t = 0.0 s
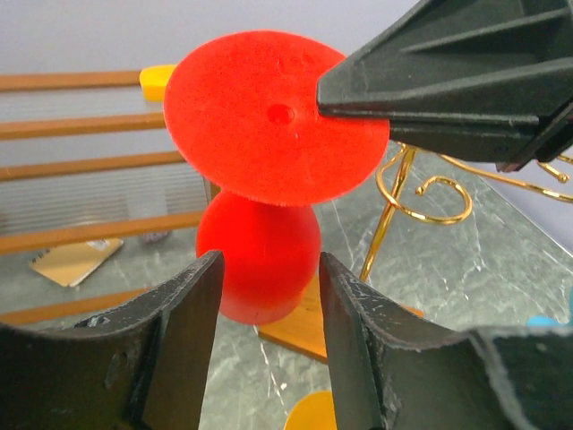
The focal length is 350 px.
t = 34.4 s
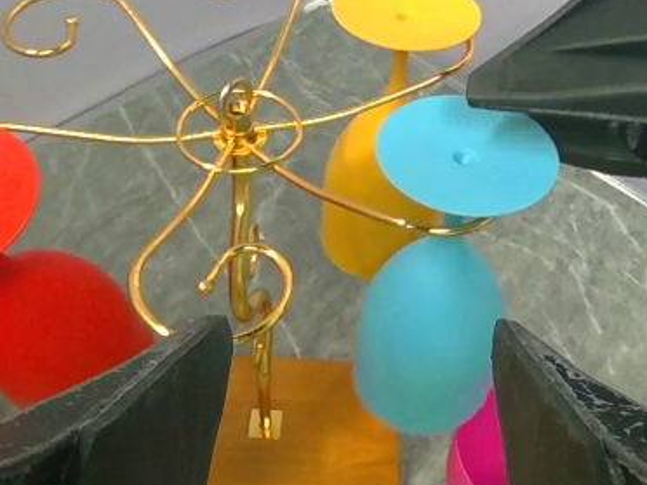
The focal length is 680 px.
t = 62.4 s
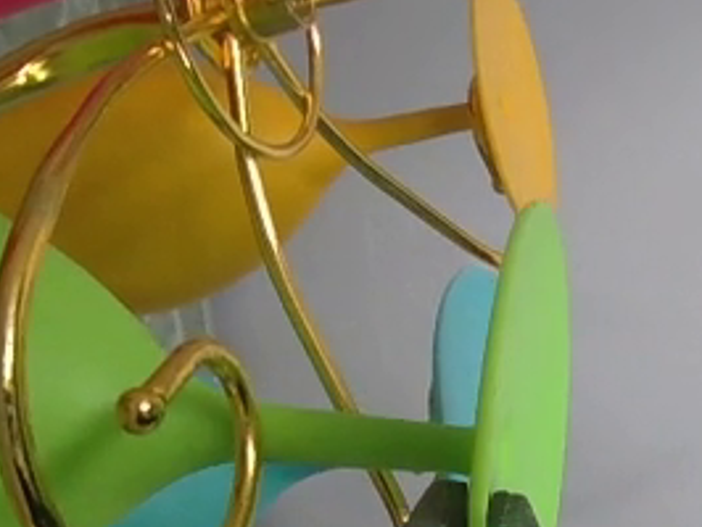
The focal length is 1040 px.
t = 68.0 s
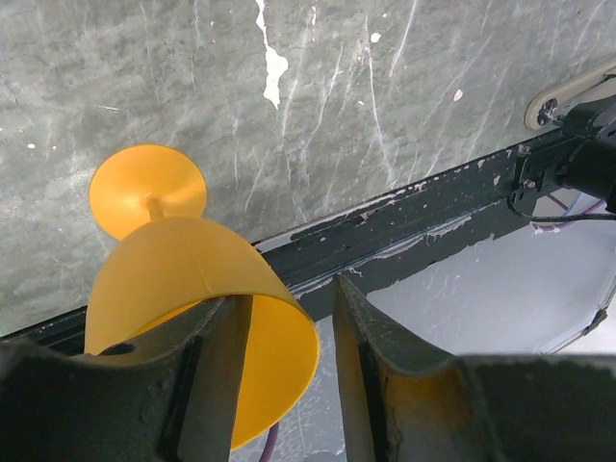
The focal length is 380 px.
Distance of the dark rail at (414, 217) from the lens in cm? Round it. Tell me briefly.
38 centimetres, roughly.

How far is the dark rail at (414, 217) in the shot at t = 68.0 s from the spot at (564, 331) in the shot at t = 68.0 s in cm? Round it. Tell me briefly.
62 centimetres or so.

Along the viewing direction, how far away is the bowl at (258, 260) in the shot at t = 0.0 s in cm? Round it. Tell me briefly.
Roughly 18 centimetres.

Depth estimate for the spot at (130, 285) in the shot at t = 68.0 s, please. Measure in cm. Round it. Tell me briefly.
About 12 centimetres.

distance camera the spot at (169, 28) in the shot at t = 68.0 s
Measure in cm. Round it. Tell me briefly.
Maybe 21 centimetres.

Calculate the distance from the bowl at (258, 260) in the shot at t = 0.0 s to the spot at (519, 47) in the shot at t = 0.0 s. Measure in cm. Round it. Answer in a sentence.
It comes to 14 centimetres.

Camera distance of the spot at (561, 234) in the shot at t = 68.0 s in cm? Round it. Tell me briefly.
About 55 centimetres from the camera.

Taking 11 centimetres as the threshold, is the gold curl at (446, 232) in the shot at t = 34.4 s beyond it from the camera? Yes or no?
Yes.

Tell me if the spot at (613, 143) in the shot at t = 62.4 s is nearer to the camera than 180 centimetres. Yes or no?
Yes.

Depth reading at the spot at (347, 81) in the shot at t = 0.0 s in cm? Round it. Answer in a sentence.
It's roughly 12 centimetres from the lens.

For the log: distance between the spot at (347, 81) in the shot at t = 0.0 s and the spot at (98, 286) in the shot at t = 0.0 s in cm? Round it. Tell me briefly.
Best guess: 52 centimetres.

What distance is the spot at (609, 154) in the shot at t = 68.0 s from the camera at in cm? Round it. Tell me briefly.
Maybe 41 centimetres.

